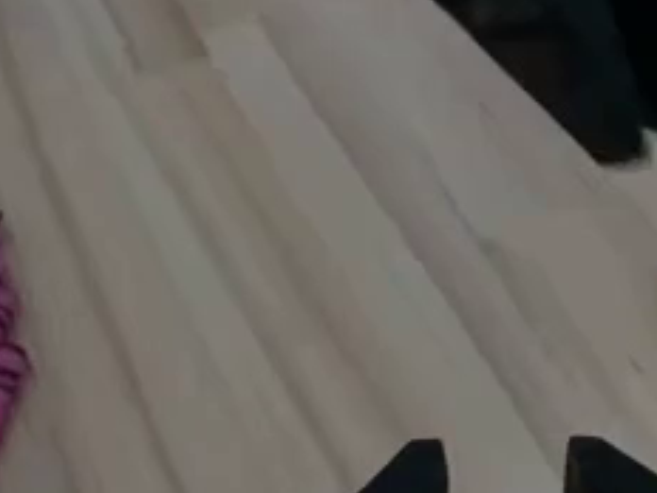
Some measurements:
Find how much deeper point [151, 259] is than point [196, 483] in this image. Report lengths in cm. 4.3 cm behind.
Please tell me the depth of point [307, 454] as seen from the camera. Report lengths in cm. It's 24.7 cm away.
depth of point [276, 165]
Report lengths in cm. 30.8 cm, roughly.
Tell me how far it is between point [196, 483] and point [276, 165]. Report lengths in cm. Straight line: 11.2 cm.
